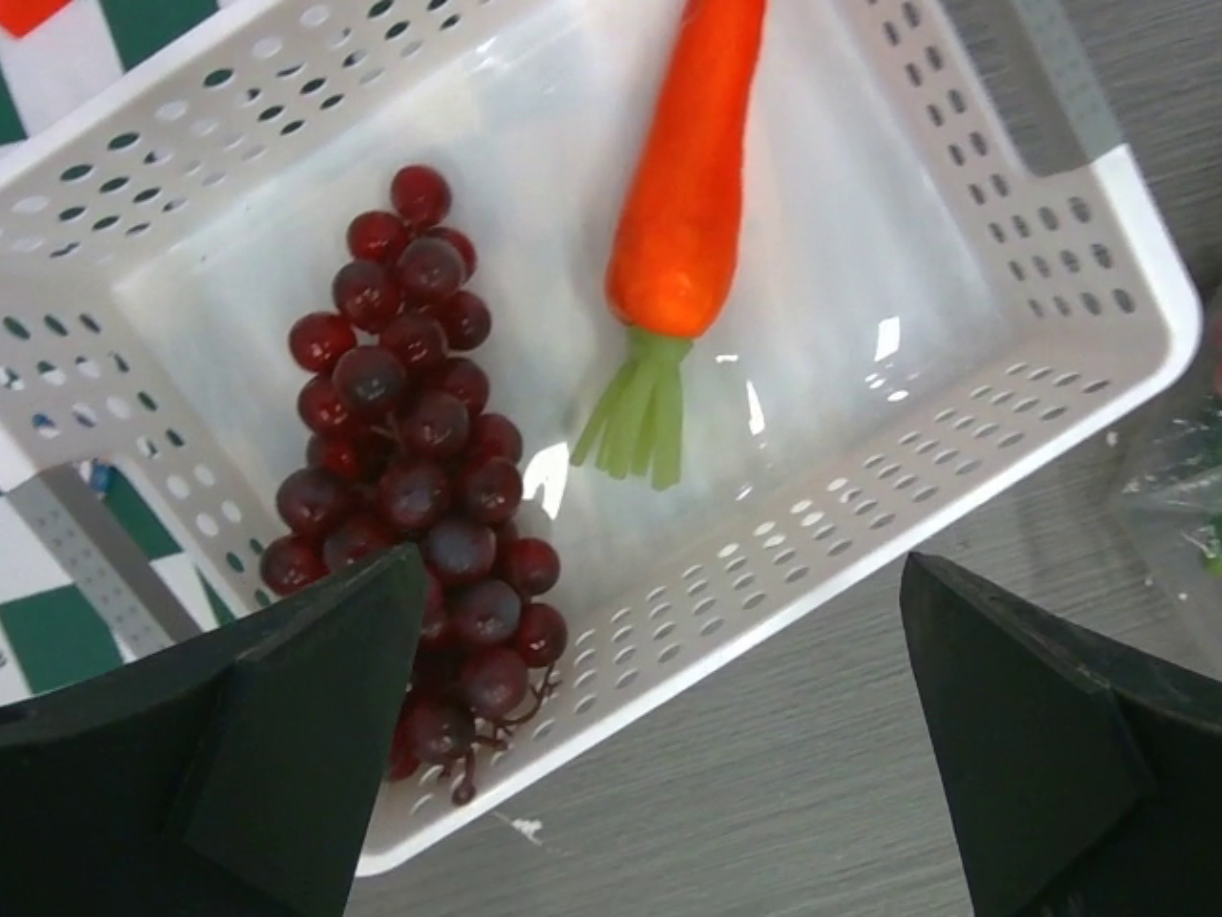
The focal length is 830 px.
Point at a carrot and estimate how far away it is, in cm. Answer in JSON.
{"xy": [671, 272], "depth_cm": 25.6}
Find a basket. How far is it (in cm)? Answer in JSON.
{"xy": [963, 314], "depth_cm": 30.3}
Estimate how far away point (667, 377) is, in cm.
27.1
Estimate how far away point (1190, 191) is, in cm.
30.6
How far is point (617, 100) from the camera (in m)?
0.282
